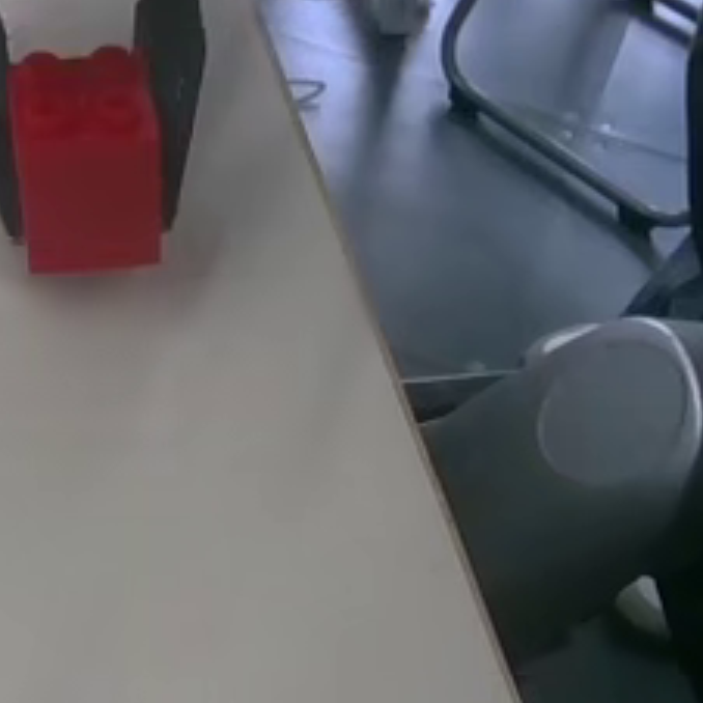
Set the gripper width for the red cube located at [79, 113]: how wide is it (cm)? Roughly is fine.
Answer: Approximately 3 centimeters.
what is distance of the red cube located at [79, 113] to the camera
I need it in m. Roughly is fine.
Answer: About 0.26 meters.
